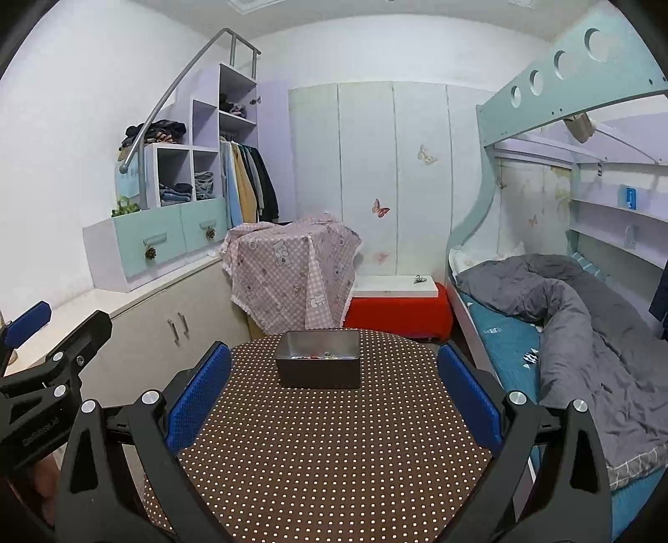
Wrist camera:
Q: What's the depth of the dark metal tray at pixel <319, 369> in this frame?
A: 15.7in.
Q: What's the depth of the red bench at pixel <396, 311> in this frame?
A: 61.9in.
Q: What's the depth of the brown dotted cloth at pixel <325, 451> in this frame?
A: 11.3in.
Q: What's the depth of the surface at <164, 272> in this frame?
A: 36.6in.
Q: What's the depth of the surface at <446, 433> in this frame?
A: 11.4in.
Q: What's the depth of the surface at <422, 115> in this frame?
A: 57.5in.
Q: Compared with the surface at <337, 183>, is the surface at <127, 260> closer to the camera? Answer yes or no.
A: Yes.
Q: Tell me how far into the scene the surface at <521, 171> sits, measured from the camera.
A: 54.9in.
